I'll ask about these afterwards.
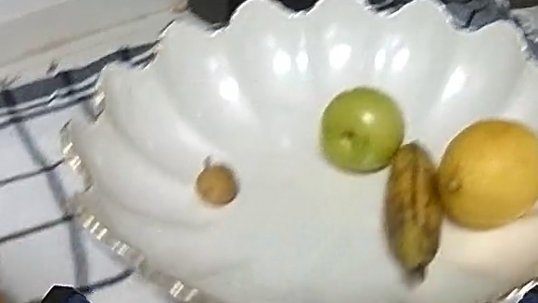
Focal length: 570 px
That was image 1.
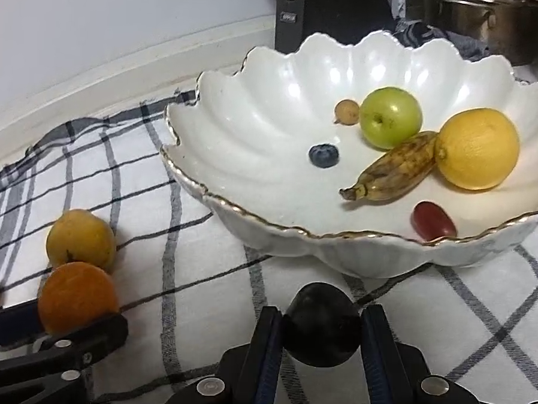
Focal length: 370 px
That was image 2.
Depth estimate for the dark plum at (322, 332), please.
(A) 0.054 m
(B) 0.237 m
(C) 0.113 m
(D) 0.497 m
(C)

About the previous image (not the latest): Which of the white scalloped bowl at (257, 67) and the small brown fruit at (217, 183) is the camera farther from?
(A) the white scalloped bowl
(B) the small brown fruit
(A)

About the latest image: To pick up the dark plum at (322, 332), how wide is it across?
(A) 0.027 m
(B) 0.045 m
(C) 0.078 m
(A)

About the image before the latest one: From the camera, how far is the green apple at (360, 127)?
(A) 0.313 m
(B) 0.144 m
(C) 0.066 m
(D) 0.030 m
(A)

